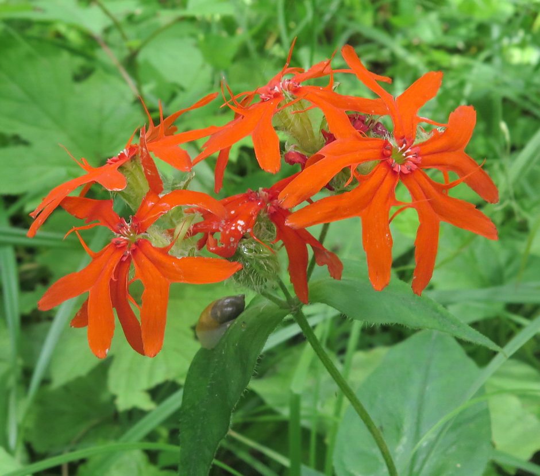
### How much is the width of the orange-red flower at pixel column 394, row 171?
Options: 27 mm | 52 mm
52 mm

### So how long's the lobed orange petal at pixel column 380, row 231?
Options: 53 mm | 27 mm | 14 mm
27 mm

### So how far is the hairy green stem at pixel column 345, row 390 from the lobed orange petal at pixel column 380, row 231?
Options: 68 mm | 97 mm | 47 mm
47 mm

